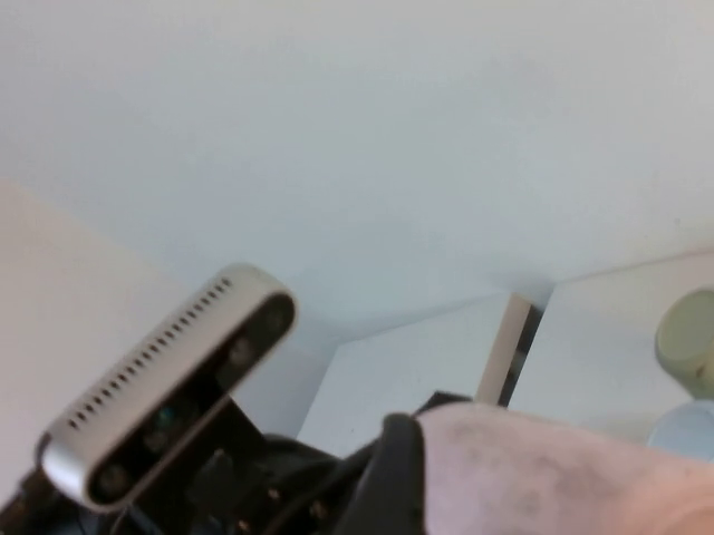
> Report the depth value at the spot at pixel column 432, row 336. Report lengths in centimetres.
106.8
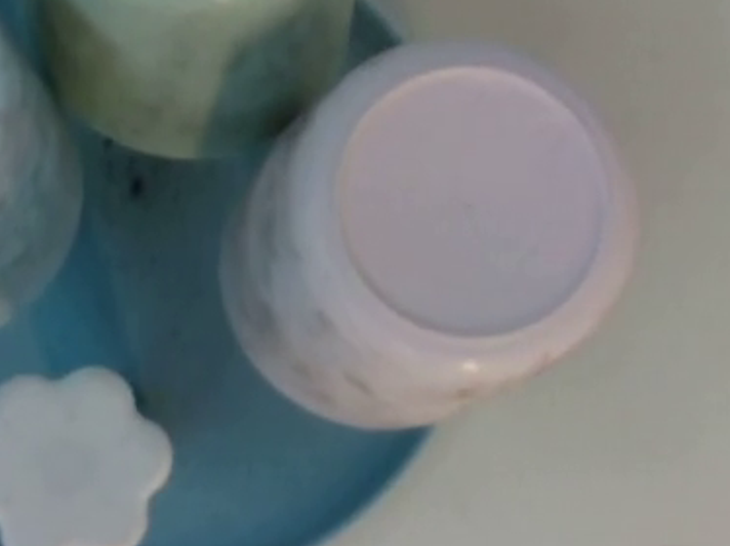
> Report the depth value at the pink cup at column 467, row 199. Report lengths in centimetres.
20.0
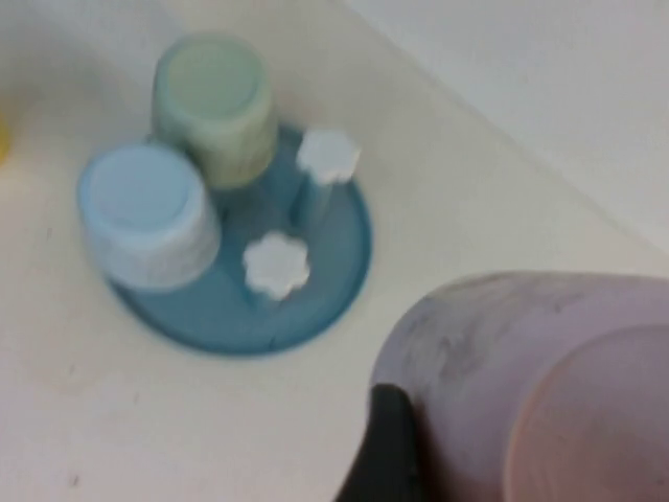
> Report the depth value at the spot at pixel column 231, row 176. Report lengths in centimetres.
36.0
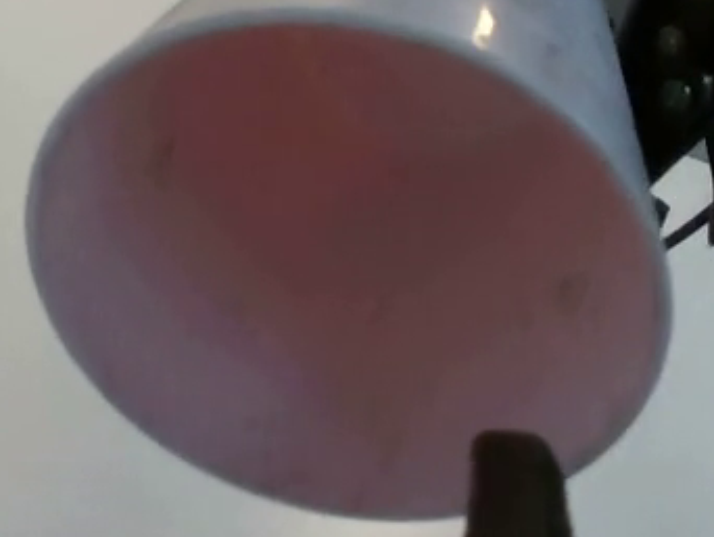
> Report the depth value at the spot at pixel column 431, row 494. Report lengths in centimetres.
17.1
